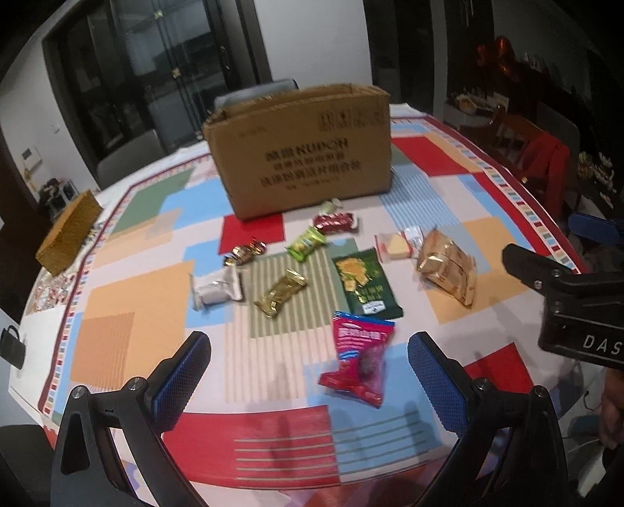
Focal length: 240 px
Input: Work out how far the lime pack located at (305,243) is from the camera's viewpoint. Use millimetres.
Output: approx. 281 mm
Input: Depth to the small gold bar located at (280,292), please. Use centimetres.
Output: approx. 25.3 cm
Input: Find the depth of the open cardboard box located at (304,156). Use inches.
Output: approx. 10.9 in
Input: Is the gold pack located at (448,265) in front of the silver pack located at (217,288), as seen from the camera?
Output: yes
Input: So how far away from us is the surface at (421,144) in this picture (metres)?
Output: approx. 0.441 m
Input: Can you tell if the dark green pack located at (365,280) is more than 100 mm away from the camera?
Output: yes
